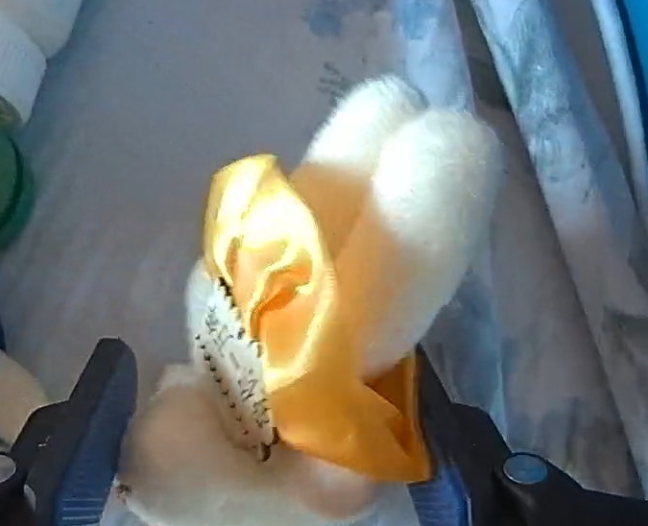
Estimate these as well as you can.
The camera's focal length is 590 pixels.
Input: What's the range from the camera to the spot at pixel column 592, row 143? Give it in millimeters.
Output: Depth: 158 millimeters.
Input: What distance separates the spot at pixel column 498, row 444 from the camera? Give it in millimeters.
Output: It's 89 millimeters away.
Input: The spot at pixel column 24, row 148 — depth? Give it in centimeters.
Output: Around 16.4 centimeters.
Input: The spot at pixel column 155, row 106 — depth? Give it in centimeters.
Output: That's 17.1 centimeters.
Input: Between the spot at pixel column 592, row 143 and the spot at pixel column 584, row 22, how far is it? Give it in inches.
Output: Looks like 2.0 inches.
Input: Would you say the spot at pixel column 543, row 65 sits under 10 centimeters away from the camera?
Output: No.
